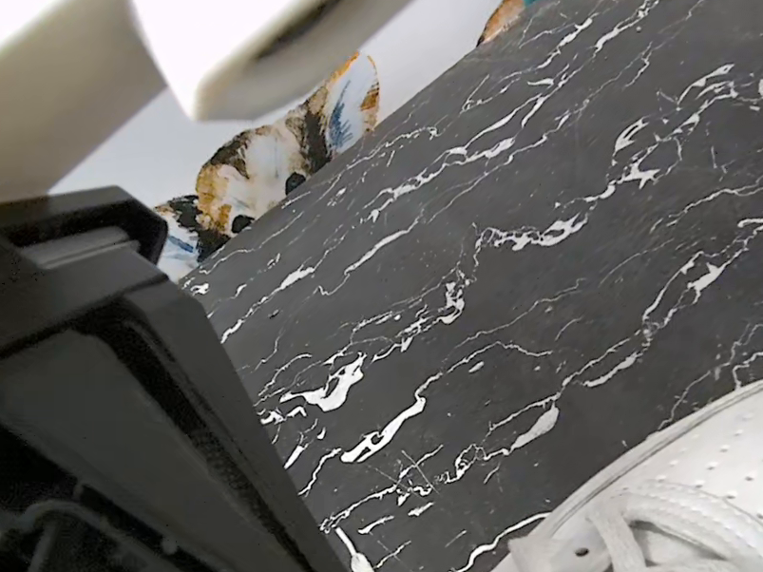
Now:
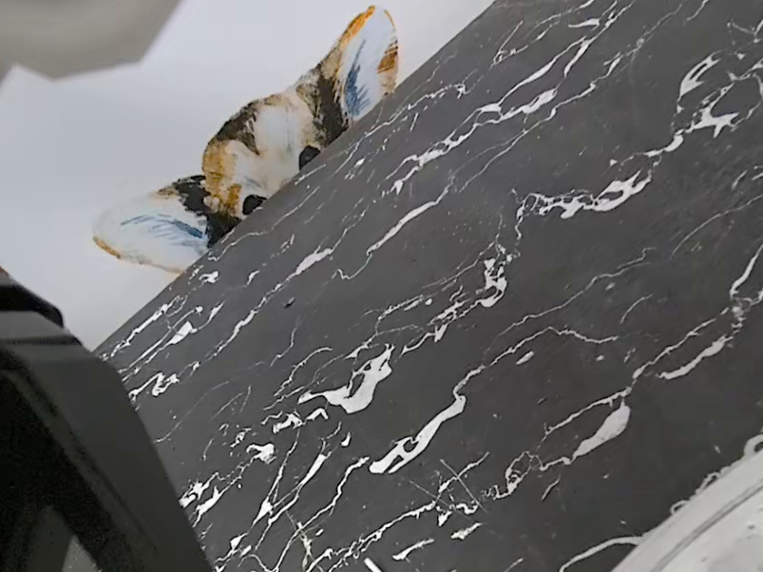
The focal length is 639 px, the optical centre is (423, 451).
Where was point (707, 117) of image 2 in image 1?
[635, 171]
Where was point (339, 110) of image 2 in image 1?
[324, 142]
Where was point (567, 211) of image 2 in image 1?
[518, 244]
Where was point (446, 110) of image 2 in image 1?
[419, 150]
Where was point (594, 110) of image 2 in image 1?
[544, 159]
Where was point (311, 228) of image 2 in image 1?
[295, 248]
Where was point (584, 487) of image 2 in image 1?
[519, 473]
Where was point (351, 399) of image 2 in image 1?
[327, 399]
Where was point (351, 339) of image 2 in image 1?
[328, 347]
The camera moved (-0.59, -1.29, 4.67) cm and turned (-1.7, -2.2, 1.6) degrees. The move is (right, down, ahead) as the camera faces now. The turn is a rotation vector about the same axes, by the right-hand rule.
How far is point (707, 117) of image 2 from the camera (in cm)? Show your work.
Match in image 1: (635, 171)
Lens distortion: small, but non-square pixels can throw off triangulation
Estimated depth ≈ 30.1 cm
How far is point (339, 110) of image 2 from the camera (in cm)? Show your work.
Match in image 1: (324, 142)
Lens distortion: small, but non-square pixels can throw off triangulation
Estimated depth ≈ 54.9 cm
